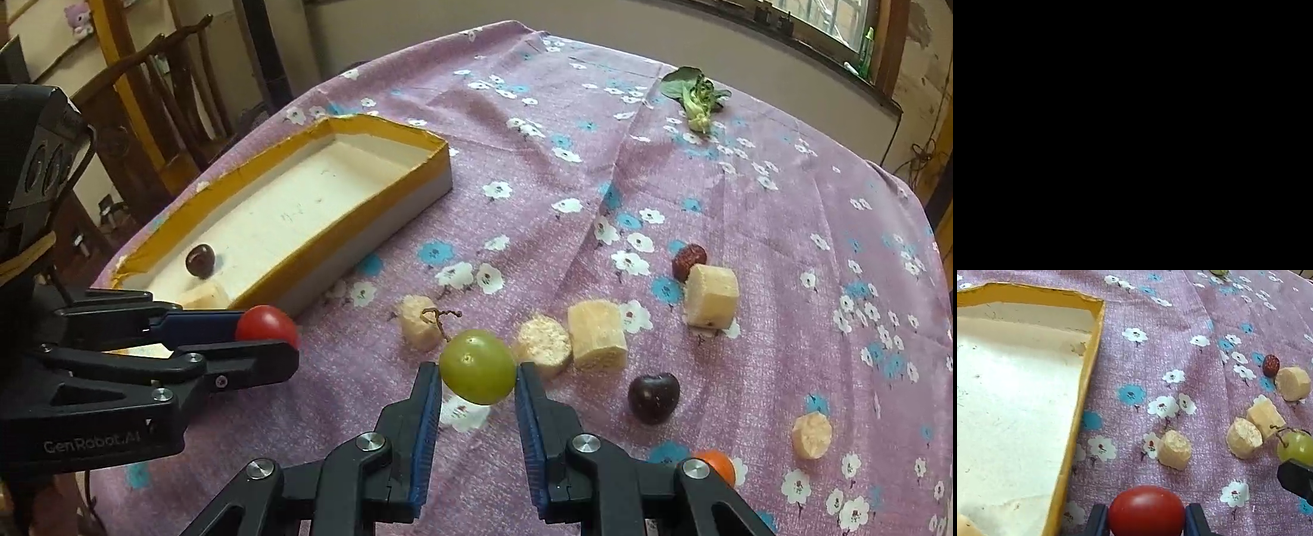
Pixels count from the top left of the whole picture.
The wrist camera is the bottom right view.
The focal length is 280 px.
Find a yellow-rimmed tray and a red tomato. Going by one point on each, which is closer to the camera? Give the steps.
Yellow-rimmed tray: at (1076, 417), depth ~ 15.0 cm
Red tomato: at (1146, 517), depth ~ 10.7 cm
Depths: 10.7 < 15.0
Answer: red tomato
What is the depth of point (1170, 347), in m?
0.272
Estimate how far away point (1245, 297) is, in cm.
40.1
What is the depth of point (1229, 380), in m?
0.270
